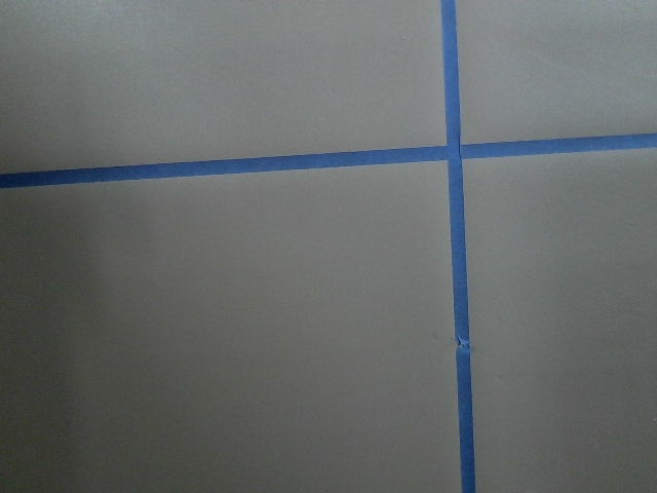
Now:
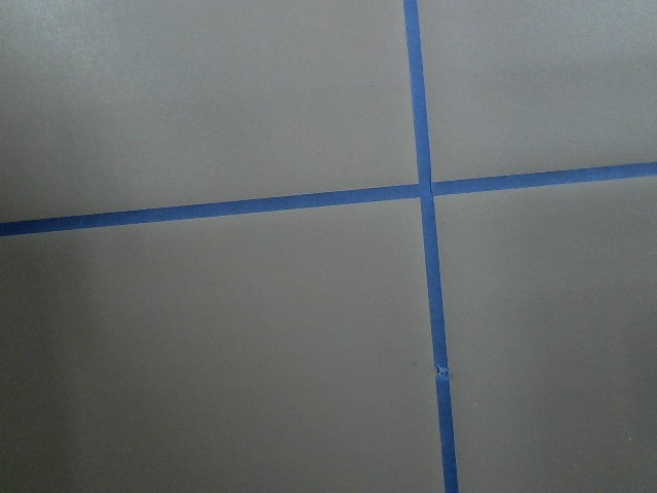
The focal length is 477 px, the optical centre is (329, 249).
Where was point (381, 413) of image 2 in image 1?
[398, 385]
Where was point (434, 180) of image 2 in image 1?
[464, 142]
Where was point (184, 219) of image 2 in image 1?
[197, 175]
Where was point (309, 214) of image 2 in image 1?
[329, 174]
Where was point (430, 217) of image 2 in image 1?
[458, 181]
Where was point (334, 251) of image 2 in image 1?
[354, 214]
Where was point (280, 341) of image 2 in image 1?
[295, 307]
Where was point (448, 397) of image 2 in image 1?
[468, 371]
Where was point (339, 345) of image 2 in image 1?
[356, 313]
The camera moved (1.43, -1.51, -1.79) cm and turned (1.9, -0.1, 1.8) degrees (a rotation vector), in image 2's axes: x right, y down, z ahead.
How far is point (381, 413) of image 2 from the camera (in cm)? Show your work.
Same point in image 1: (398, 385)
Lens distortion: small
Without the rotation = (398, 385) rotated by (-1.9, 0.1, -1.8) degrees = (404, 400)
Shift in x = 404 - 381 = 23 px
Pixels from centre = 404 - 329 = 75 px
Depth = (focal length * move right - pixels from centre * move ahead) / shift = (477 * 1.43 - 75 * (-1.79)) / 23 = (682.11 - (-134.25)) / 23 = 816.36 / 23 = 35.5 cm
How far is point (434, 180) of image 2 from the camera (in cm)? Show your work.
Same point in image 1: (464, 142)
Lens distortion: small
Without the rotation = (464, 142) rotated by (-1.9, 0.1, -1.8) degrees = (461, 154)
Shift in x = 461 - 434 = 27 px
Pixels from centre = 461 - 329 = 132 px
Depth = (focal length * move right - pixels from centre * move ahead) / shift = (477 * 1.43 - 132 * (-1.79)) / 27 = (682.11 - (-236.28)) / 27 = 918.39 / 27 = 34.0 cm
